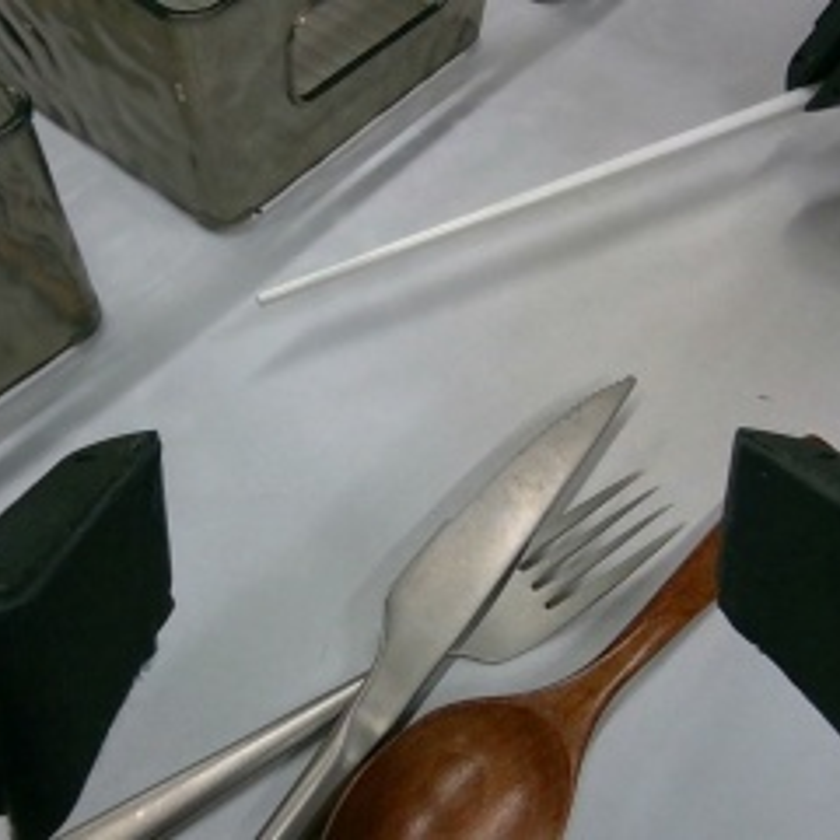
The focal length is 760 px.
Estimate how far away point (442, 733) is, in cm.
16.8
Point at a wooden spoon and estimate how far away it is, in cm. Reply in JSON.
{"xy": [470, 778], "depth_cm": 16.3}
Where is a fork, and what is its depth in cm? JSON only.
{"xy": [551, 589], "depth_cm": 19.7}
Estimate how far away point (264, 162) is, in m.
0.240
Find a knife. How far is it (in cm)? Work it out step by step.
Location: (442, 589)
Opposite edges: (400, 576), (472, 625)
Apparent span = sqrt((472 - 400)^2 + (625 - 576)^2) = 87 px
True span ≈ 2.2 cm
Depth = focal length * true span / apparent span = 760 * 2.2 / 87 = 19.2 cm
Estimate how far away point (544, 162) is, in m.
0.276
